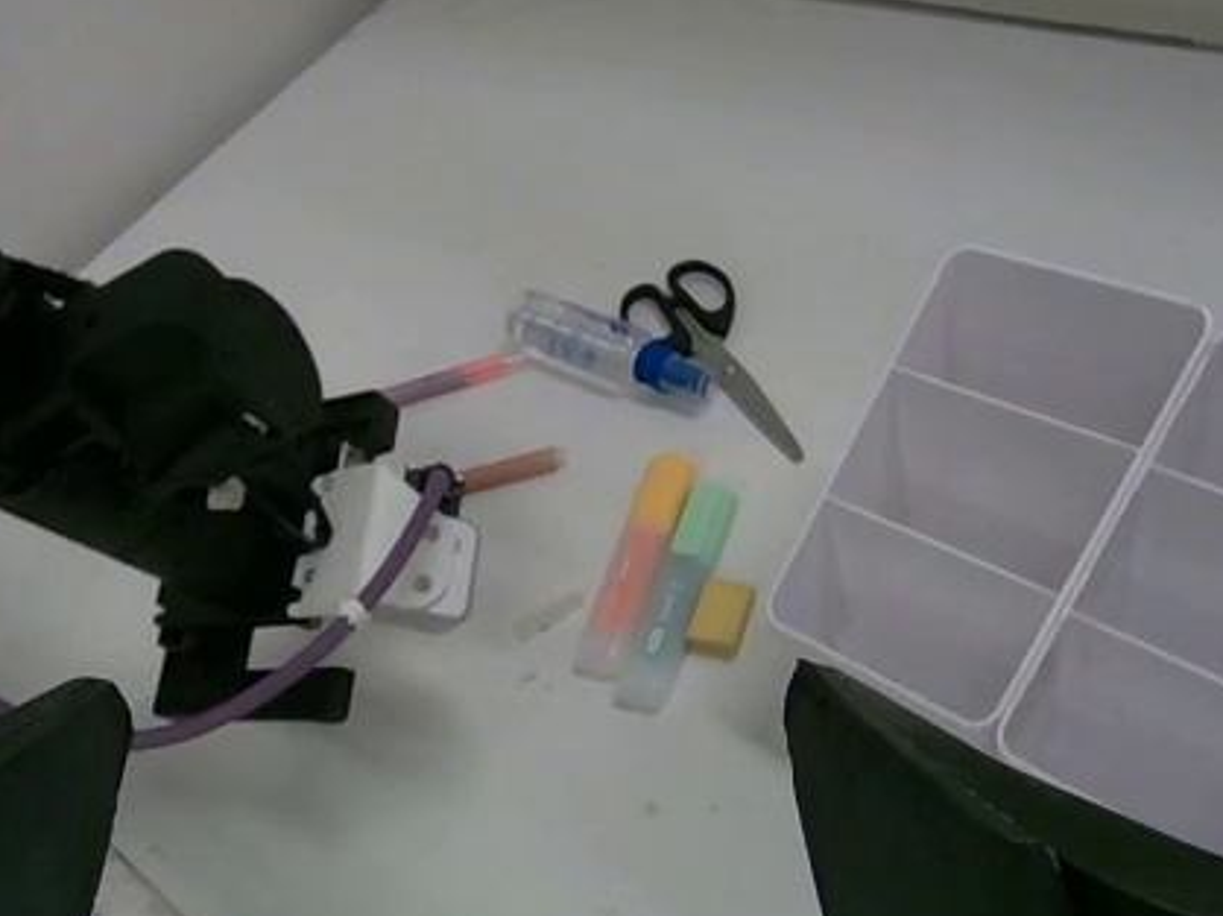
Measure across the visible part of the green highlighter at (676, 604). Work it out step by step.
Real size ≈ 11.6 cm
Endpoints: (637, 709), (721, 484)
Size in the image = √((721 − 637)² + (709 − 484)²) = 240 px
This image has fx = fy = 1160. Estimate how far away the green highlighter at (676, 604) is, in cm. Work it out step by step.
Distance = focal length × real size / size in the image = 1160 × 11.6 / 240 = 56.1 cm
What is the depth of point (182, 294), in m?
0.363
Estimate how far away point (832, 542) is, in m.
0.450
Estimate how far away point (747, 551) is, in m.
0.542
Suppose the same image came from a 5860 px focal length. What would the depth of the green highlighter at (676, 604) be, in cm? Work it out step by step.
Distance = focal length × real size / size in the image = 5860 × 11.6 / 240 = 283.2 cm
